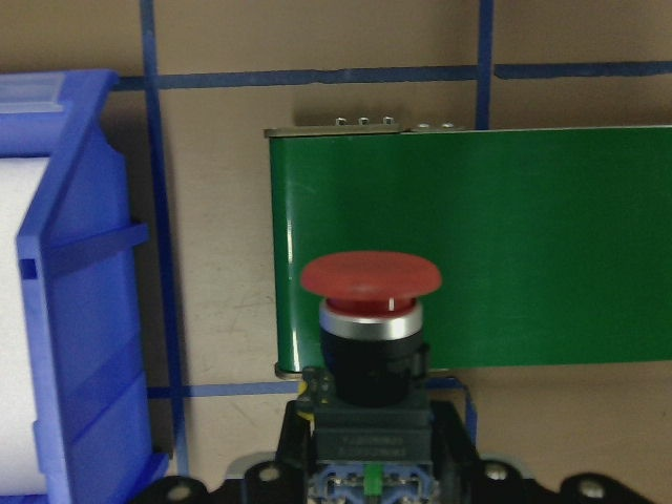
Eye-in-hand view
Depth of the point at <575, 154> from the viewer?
29.3 centimetres

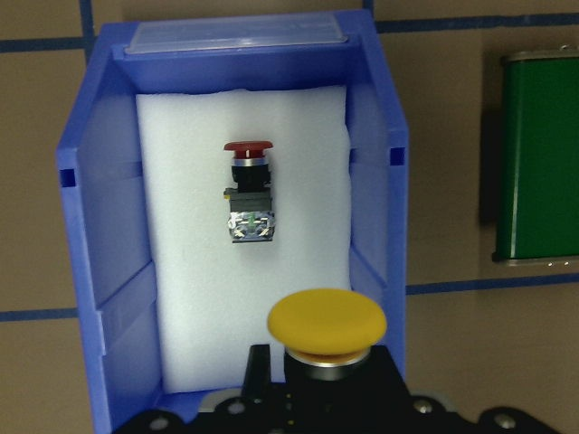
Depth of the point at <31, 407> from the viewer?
40.4 centimetres

